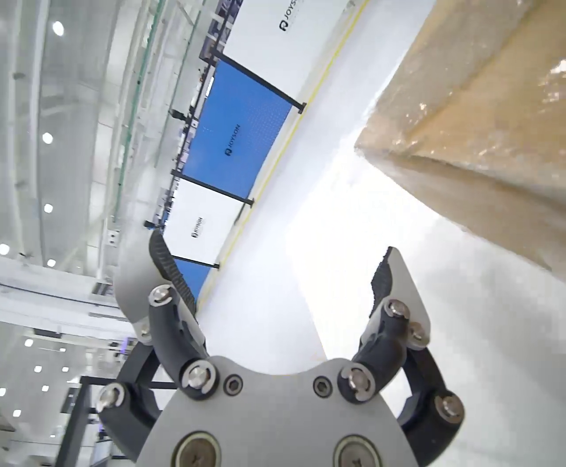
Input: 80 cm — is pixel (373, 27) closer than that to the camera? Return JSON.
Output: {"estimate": false}
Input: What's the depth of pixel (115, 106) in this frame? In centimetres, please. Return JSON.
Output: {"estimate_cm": 549.0}
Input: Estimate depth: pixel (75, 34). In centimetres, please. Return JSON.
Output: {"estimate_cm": 402.5}
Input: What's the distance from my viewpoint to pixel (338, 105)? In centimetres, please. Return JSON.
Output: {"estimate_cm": 186.6}
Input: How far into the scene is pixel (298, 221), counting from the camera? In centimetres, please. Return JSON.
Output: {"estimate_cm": 47.7}
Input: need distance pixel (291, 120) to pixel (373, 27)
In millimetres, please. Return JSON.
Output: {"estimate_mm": 1246}
